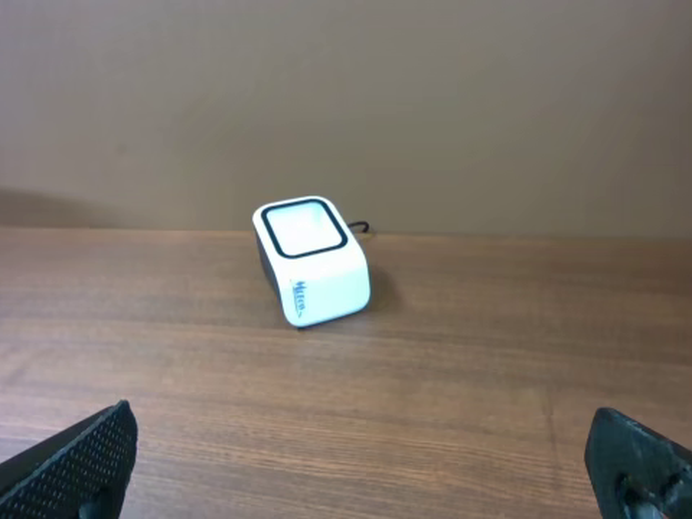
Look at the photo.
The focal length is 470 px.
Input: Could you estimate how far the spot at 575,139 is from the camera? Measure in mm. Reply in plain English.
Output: From the look of it, the spot at 575,139 is 532 mm from the camera.
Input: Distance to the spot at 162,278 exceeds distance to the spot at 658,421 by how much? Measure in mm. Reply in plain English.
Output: Depth-wise, the spot at 162,278 exceeds the spot at 658,421 by 243 mm.
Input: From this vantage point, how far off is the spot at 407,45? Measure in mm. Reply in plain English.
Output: From the lens, the spot at 407,45 is about 521 mm away.
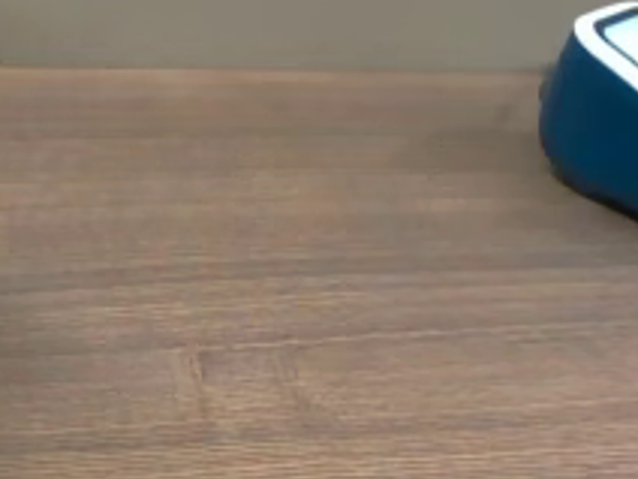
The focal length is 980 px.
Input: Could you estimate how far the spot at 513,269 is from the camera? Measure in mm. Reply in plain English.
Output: From the look of it, the spot at 513,269 is 472 mm from the camera.
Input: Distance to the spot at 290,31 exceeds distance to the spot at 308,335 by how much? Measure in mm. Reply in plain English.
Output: Depth-wise, the spot at 290,31 exceeds the spot at 308,335 by 226 mm.
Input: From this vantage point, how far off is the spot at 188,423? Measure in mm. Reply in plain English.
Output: From the lens, the spot at 188,423 is about 352 mm away.
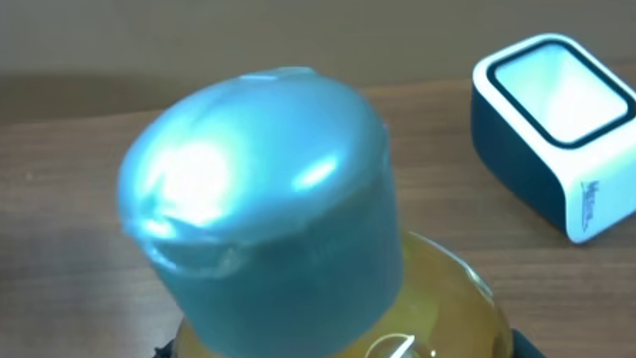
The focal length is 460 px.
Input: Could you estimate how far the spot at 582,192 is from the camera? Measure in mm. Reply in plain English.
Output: From the look of it, the spot at 582,192 is 264 mm from the camera.
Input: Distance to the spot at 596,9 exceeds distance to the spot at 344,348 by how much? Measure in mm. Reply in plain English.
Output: Depth-wise, the spot at 596,9 exceeds the spot at 344,348 by 332 mm.
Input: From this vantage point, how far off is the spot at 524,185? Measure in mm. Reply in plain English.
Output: From the lens, the spot at 524,185 is about 306 mm away.
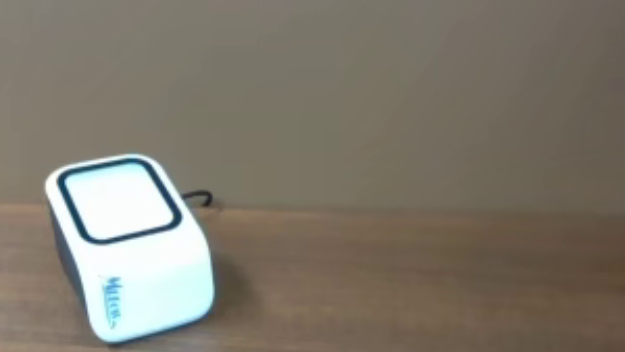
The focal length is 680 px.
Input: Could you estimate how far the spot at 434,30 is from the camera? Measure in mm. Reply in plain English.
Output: From the look of it, the spot at 434,30 is 574 mm from the camera.
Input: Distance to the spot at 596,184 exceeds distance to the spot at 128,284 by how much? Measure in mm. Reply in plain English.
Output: Depth-wise, the spot at 596,184 exceeds the spot at 128,284 by 204 mm.
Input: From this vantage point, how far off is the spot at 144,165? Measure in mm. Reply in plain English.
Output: From the lens, the spot at 144,165 is about 495 mm away.
